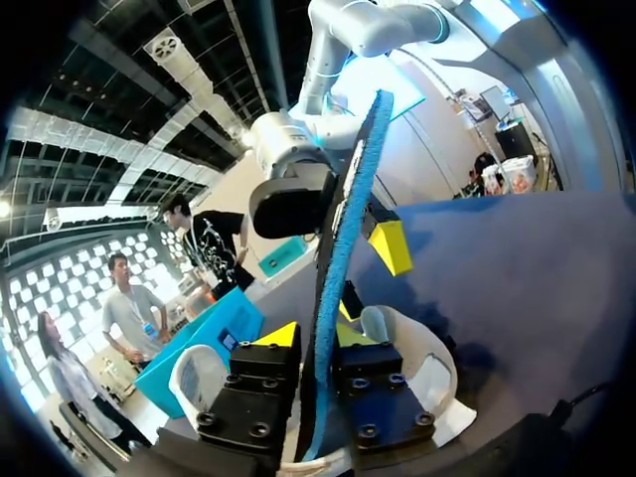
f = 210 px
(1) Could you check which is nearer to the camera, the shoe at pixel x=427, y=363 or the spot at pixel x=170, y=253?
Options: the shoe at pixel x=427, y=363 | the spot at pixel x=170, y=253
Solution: the shoe at pixel x=427, y=363
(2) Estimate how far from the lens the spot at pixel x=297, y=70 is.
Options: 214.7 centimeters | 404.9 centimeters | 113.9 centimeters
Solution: 404.9 centimeters
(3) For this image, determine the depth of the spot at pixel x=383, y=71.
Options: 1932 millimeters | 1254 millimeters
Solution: 1254 millimeters
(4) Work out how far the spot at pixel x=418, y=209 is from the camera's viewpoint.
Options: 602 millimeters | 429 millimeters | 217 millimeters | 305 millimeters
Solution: 602 millimeters
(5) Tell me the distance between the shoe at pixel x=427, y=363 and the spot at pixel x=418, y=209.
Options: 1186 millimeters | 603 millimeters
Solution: 603 millimeters
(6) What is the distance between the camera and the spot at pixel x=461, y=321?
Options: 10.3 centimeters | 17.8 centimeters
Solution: 17.8 centimeters
